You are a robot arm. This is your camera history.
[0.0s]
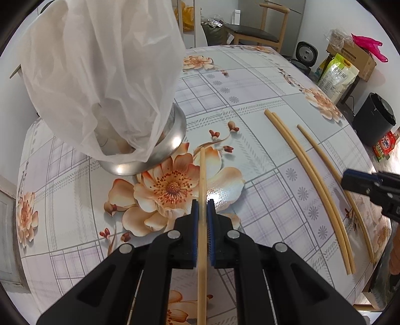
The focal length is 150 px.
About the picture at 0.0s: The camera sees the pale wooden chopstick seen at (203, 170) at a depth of 14 centimetres.
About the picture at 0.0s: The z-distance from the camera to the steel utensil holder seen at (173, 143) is 15 centimetres.
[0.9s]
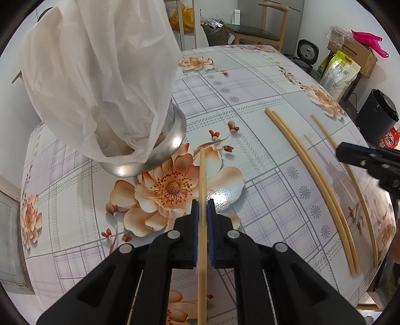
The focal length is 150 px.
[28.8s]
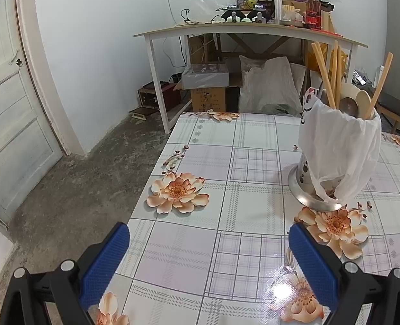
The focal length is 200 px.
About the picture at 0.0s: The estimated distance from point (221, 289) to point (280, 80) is 33 centimetres.
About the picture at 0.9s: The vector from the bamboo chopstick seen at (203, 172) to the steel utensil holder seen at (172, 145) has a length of 4 centimetres.
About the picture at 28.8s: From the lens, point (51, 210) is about 93 centimetres away.
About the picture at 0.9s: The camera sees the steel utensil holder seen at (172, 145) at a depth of 15 centimetres.
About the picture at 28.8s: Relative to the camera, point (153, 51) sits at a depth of 101 centimetres.
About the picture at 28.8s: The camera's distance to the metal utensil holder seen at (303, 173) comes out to 28 centimetres.
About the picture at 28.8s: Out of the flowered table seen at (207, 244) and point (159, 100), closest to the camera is the flowered table seen at (207, 244).
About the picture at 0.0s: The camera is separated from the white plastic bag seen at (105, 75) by 5 centimetres.
